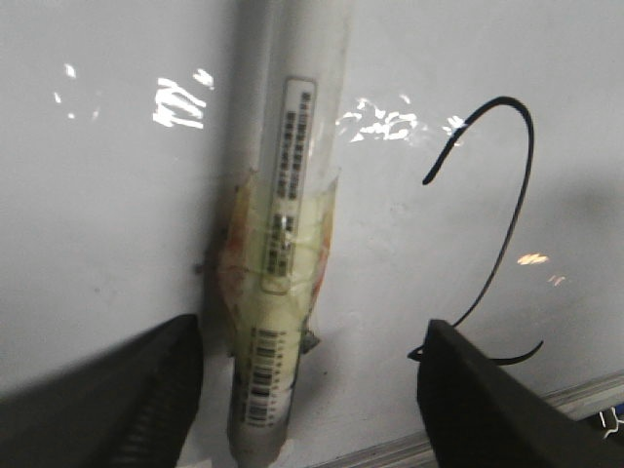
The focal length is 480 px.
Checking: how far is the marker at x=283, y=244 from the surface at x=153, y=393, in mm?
36 mm
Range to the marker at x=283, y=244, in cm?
9.8 cm
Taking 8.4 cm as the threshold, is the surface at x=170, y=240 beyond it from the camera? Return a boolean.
true
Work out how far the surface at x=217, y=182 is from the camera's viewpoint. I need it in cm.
11.4 cm
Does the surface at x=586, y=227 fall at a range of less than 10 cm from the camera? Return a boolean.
false
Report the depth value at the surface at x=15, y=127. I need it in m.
0.092 m
